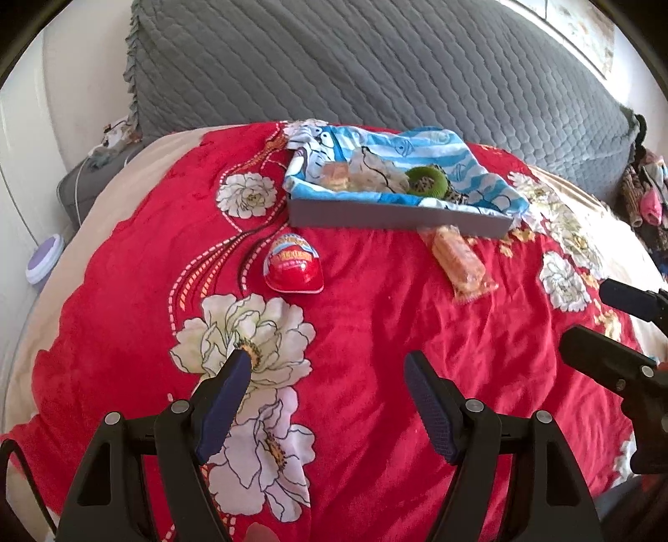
From the camera's viewpoint, the closer of the surface at 154,351 and the surface at 380,69 is the surface at 154,351.
Between the surface at 371,424 and the surface at 460,480, the distance is 13 cm.
The surface at 460,480 sits 4 cm from the camera.
Seen from the camera, the surface at 371,424 lies at a depth of 16 cm.
The distance from the camera to the surface at 361,136 is 40 cm.
A straight line from the surface at 361,136 to the surface at 380,69 would be 30 cm long.
The camera sees the surface at 213,302 at a depth of 22 cm.
The range from the camera to the surface at 478,188 is 33 cm.
